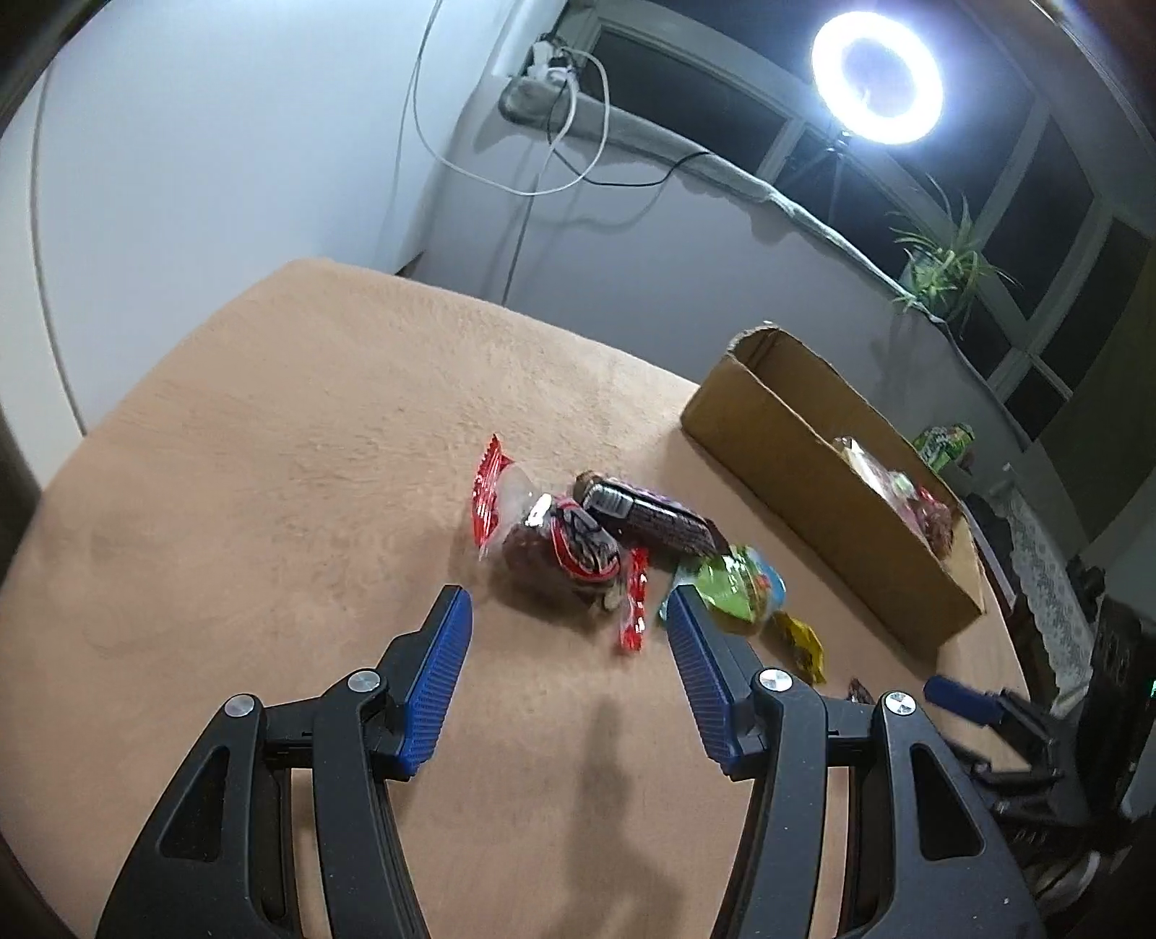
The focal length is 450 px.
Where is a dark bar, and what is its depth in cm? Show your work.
Pixel: (651, 513)
Edges: (640, 545), (660, 495)
Apparent size = √((660 − 640)² + (545 − 495)²) = 54 px
Physical size ≈ 2.4 cm
Distance = focal length × physical size / apparent size = 450 × 2.4 / 54 = 20.0 cm
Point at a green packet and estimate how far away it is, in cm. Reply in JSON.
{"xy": [738, 586], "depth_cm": 18.7}
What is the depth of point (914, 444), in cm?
82.4
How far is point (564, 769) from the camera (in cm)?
12.2
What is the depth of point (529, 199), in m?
0.58
